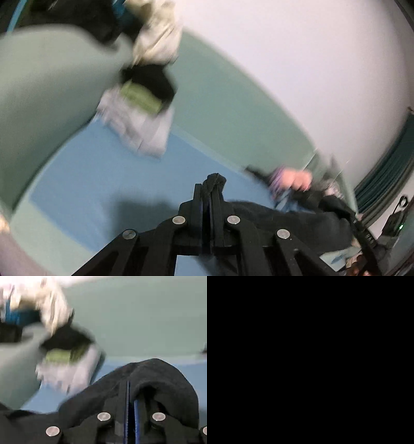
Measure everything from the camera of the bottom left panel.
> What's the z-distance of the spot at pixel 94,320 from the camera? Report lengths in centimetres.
Maybe 77.0 centimetres.
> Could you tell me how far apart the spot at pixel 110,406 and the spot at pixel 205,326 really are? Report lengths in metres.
~0.676 metres
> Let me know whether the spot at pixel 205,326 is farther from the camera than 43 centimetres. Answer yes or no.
Yes.
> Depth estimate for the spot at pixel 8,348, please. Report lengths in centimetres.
It's about 65.0 centimetres away.
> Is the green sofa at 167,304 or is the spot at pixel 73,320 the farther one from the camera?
The spot at pixel 73,320, it's more distant.
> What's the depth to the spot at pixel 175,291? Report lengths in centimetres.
About 57.2 centimetres from the camera.
